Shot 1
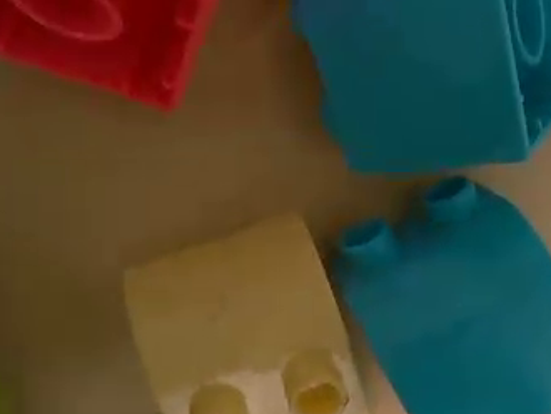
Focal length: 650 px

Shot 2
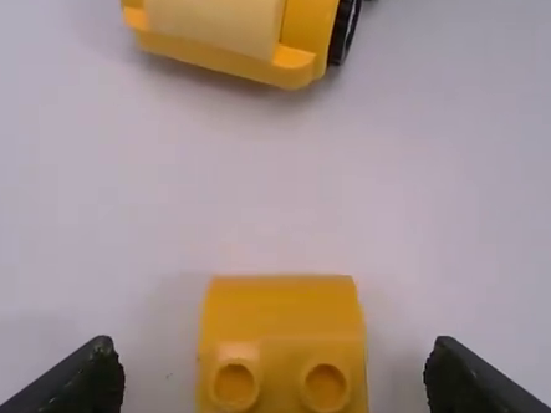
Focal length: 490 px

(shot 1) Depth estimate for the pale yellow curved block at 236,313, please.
about 10.3 cm
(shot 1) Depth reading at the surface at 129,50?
about 9.2 cm
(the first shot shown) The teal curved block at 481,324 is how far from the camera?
about 9.7 cm
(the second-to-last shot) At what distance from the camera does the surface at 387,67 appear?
about 9.1 cm
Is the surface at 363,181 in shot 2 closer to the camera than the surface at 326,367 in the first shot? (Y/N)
N
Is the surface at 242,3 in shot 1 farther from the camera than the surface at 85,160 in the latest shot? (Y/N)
N
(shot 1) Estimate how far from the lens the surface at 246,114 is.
about 11.1 cm
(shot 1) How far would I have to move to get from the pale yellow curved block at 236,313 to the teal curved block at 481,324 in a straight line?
about 3.9 cm
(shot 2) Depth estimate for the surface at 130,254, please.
about 12.0 cm
